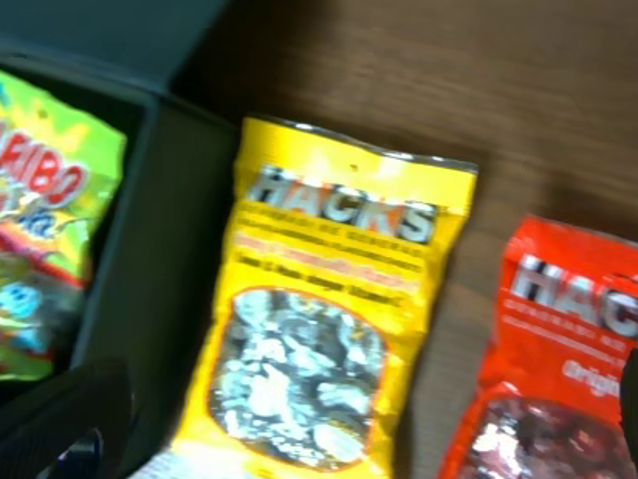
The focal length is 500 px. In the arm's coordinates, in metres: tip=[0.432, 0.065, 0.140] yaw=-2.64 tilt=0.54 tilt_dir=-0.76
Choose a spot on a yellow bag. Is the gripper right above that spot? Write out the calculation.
Yellow bag: at (350, 210)
Where the gripper would land: (423, 309)
Gap right in the picture ≈ -0.033 m
Gap up in the picture ≈ 0.044 m
Picture right, in the arm's axes = (cos(yaw), sin(yaw)) = (cos(-2.64), sin(-2.64)) = (-0.877, -0.481)
Picture up, in the arm's axes = (-sin(yaw), cos(yaw)) = (0.481, -0.877)
Move = gap right · picture right + gap up · picture up = -0.033 · (-0.877, -0.481) + 0.044 · (0.481, -0.877) = (0.050, -0.023) m
Target = tip + move = (0.432, 0.065) + (0.050, -0.023) = (0.482, 0.042) m
Distance to move = √(0.050² + (-0.023)²) = 0.055 m
Lined up (within 0.02 m)? 0.055 ≥ 0.02, so no
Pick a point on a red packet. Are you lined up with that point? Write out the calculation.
Red packet: at (601, 295)
Where the gripper would land: (423, 309)
Gap right in the picture ≈ 0.075 m
Gap up in the picture ≈ 0.008 m
Picture right, in the arm's axes = (cos(yaw), sin(yaw)) = (cos(-2.64), sin(-2.64)) = (-0.877, -0.481)
Picture up, in the arm's axes = (-sin(yaw), cos(yaw)) = (0.481, -0.877)
Move = gap right · picture right + gap up · picture up = 0.075 · (-0.877, -0.481) + 0.008 · (0.481, -0.877) = (-0.062, -0.043) m
Target = tip + move = (0.432, 0.065) + (-0.062, -0.043) = (0.370, 0.022) m
Distance to move = √((-0.062)² + (-0.043)²) = 0.075 m
Lined up (within 0.02 m)? 0.075 ≥ 0.02, so no
